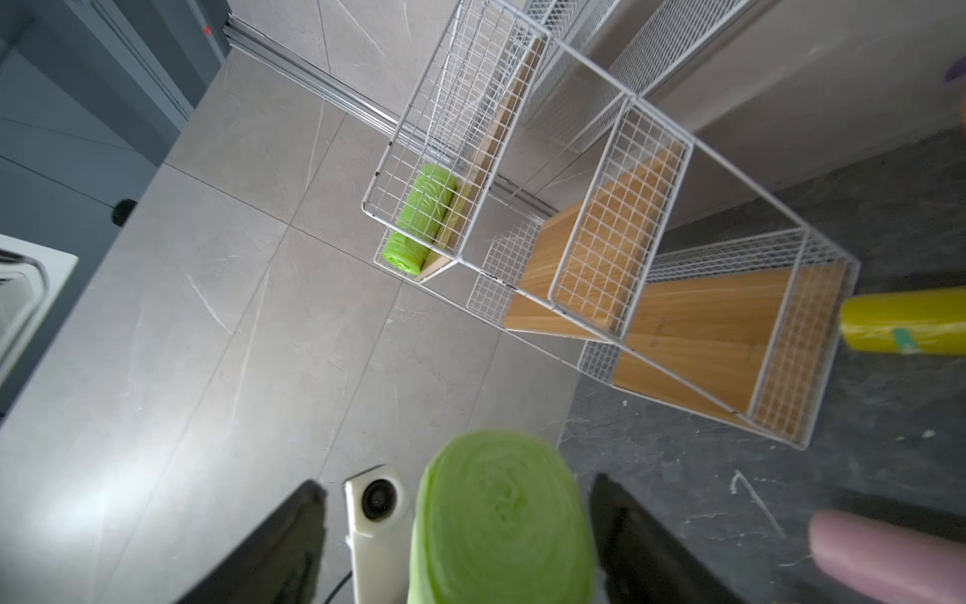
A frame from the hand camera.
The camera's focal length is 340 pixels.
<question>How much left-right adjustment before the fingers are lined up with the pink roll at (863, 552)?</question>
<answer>right 30.0 centimetres</answer>
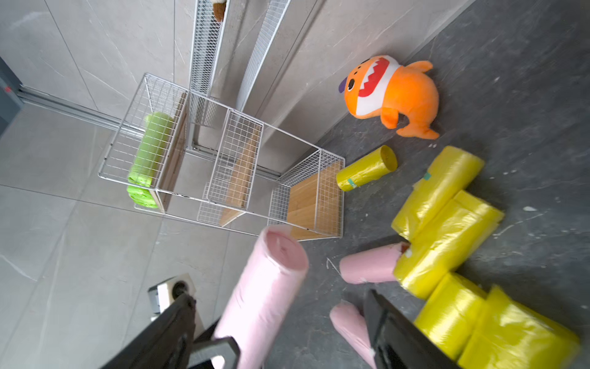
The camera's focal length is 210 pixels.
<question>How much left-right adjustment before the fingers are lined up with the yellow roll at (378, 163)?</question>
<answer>right 17.8 centimetres</answer>
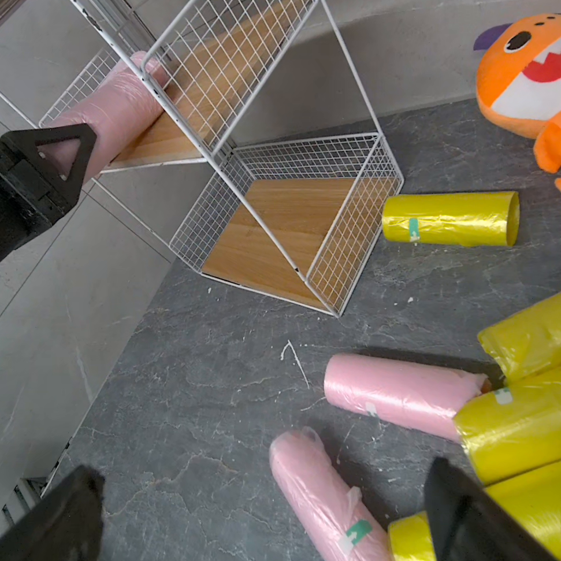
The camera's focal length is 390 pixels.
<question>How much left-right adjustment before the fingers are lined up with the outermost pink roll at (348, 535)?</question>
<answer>right 5.6 centimetres</answer>
